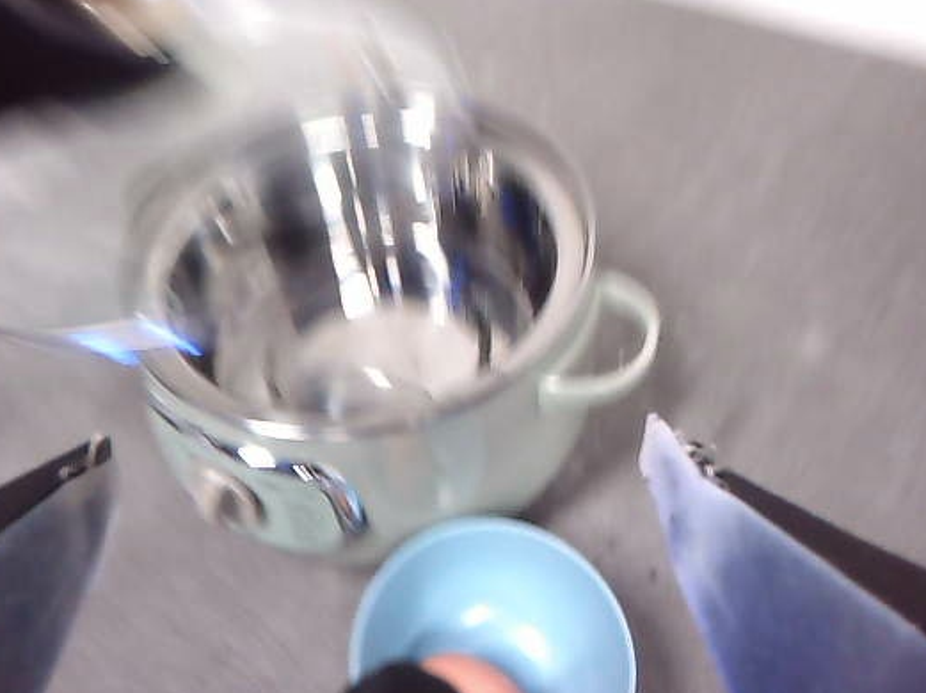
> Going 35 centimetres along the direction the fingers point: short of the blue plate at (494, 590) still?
No
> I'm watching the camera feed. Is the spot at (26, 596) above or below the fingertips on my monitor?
Below
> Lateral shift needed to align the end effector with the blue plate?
5.2 centimetres right
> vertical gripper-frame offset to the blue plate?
19.9 centimetres down
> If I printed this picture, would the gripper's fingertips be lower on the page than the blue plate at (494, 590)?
No
